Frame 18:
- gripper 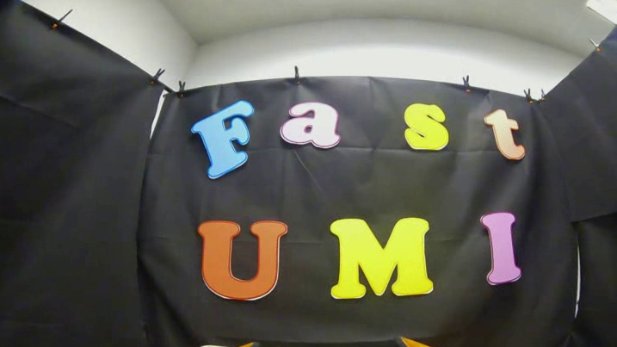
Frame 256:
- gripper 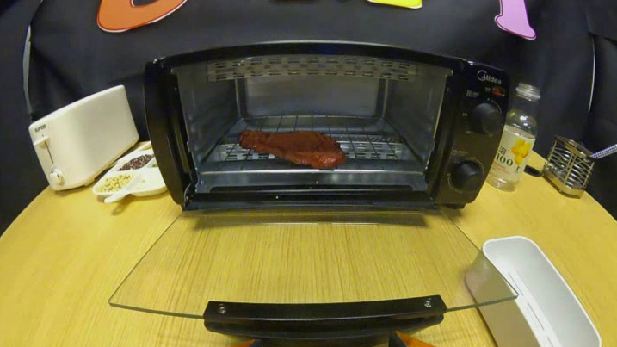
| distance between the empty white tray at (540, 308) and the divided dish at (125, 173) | 22 inches |
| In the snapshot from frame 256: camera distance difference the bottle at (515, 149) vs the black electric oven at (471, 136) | 3 inches |
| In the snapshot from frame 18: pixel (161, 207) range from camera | 33 inches |
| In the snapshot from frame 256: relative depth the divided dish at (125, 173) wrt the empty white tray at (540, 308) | 8 inches |
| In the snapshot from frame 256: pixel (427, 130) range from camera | 10 inches |
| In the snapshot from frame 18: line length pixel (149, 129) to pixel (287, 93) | 22 inches |
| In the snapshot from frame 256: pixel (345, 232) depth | 10 inches |
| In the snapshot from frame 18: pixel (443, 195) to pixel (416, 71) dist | 29 inches |
